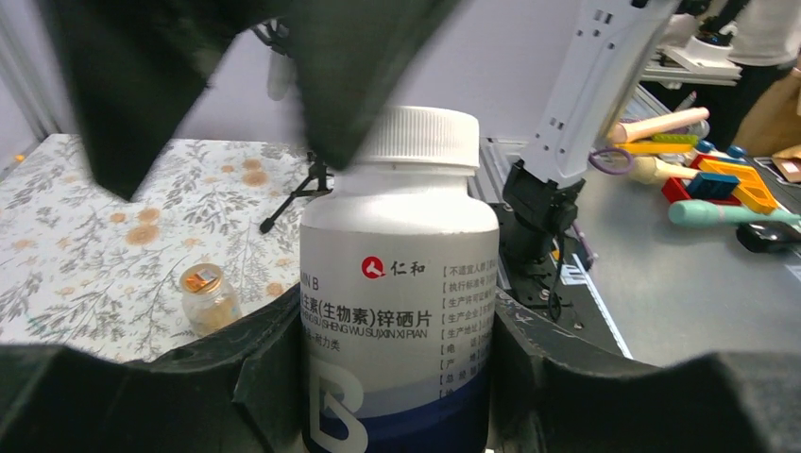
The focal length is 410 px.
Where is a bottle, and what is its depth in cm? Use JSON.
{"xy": [399, 236], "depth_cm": 8.2}
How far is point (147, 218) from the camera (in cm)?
56.9
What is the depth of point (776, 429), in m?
0.032
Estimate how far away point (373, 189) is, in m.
0.087
